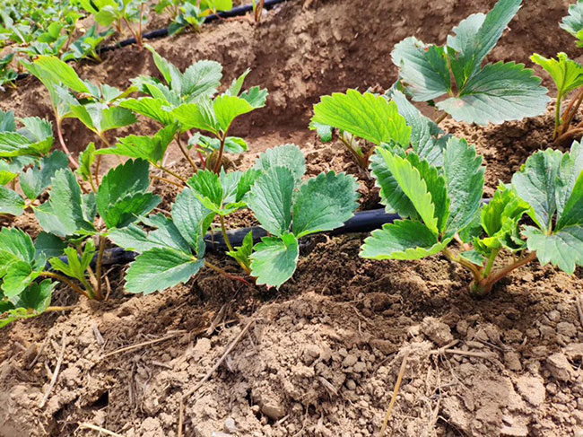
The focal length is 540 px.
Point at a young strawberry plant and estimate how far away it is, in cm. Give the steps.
Position in the image: (226, 198)
Edge pixels: (127, 272), (355, 182)
Apparent span = √((355 - 127)² + (272 - 182)²) = 245 px
Real span ≈ 23.5 cm
Depth = focal length × real span / apparent span = 540 × 23.5 / 245 = 51.8 cm
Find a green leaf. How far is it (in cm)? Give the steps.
Position in the image: (499, 96)
Edge pixels: (438, 107), (545, 88)
Apparent span = √((545 - 438)² + (107 - 88)²) = 109 px
Real span ≈ 10.9 cm
Depth = focal length × real span / apparent span = 540 × 10.9 / 109 = 54.0 cm
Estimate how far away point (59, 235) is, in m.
0.595
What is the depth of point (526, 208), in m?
0.434
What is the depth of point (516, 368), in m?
0.441
